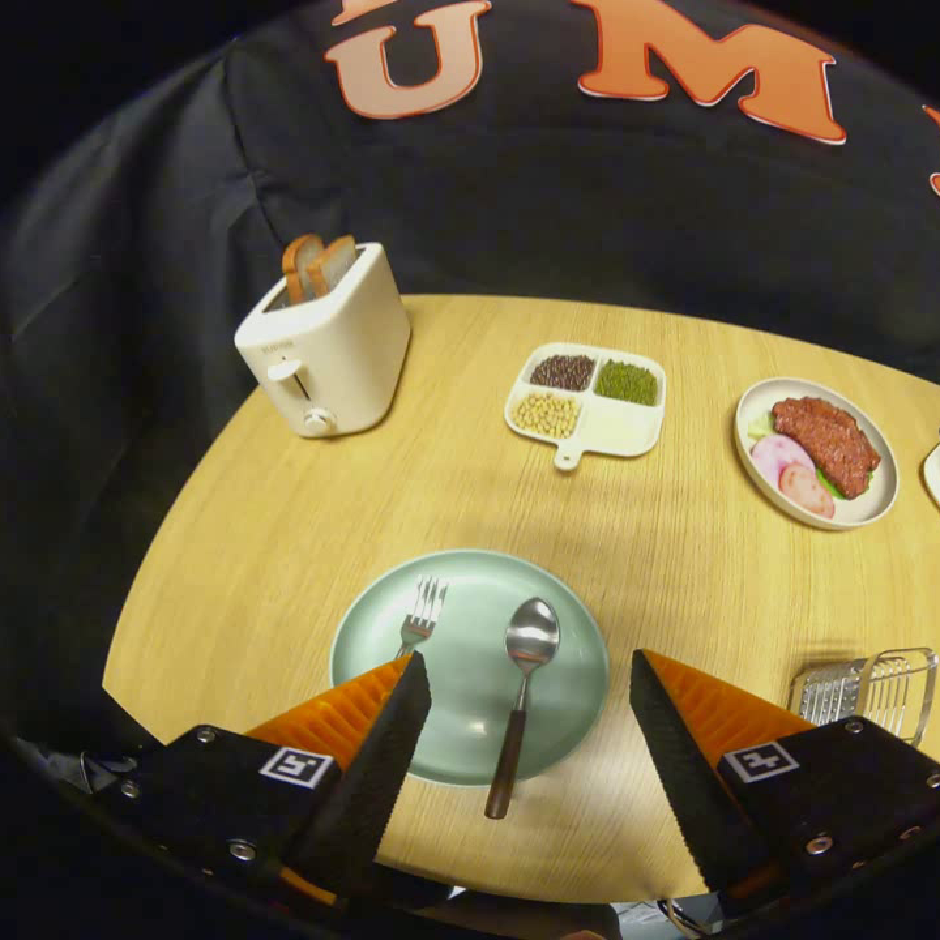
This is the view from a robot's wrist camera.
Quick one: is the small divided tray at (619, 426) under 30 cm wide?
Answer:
yes
